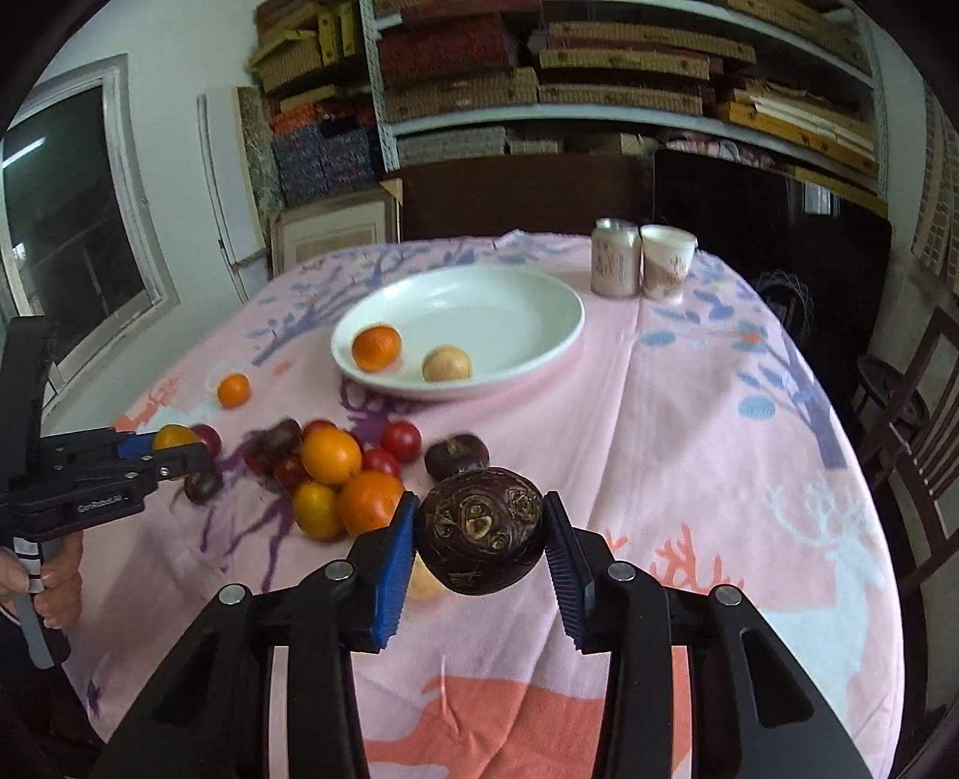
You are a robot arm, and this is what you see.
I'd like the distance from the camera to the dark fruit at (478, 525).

10.7 cm

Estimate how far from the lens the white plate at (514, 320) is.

39.6 cm

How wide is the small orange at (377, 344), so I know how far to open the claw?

4.7 cm

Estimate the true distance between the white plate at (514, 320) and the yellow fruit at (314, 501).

28.2 cm

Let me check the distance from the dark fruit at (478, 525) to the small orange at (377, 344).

24.7 cm

